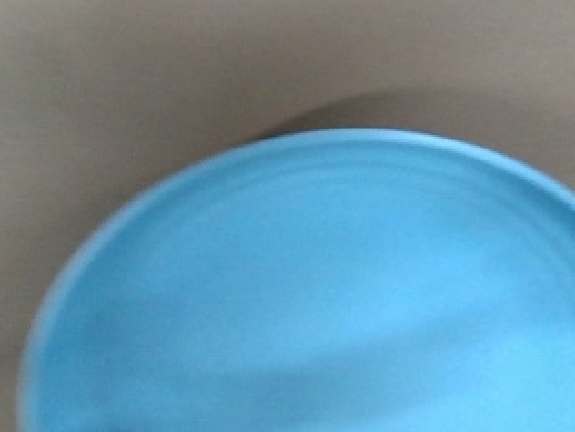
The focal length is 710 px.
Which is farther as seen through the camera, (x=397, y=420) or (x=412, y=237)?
(x=397, y=420)

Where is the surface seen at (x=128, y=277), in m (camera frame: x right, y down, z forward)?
(-0.046, 0.018, 0.209)

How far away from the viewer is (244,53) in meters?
0.195

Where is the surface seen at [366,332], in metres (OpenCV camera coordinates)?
(0.025, 0.037, 0.220)

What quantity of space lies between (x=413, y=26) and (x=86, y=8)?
0.087 meters

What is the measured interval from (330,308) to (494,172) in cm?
6.7

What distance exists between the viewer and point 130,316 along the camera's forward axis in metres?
0.217

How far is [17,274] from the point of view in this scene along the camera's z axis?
0.729 feet

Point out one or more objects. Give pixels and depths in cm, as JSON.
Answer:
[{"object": "blue plate", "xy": [359, 305], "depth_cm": 21.7}]

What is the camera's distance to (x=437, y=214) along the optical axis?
0.665 feet

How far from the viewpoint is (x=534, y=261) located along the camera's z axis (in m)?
0.206

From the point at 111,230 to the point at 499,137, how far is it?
0.110 m

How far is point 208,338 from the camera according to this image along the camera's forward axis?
223mm

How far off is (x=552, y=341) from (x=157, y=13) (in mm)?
152

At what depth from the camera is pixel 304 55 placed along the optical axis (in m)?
0.194

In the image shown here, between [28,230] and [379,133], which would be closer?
[379,133]

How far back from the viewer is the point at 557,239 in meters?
0.198

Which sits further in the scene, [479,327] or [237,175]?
[479,327]
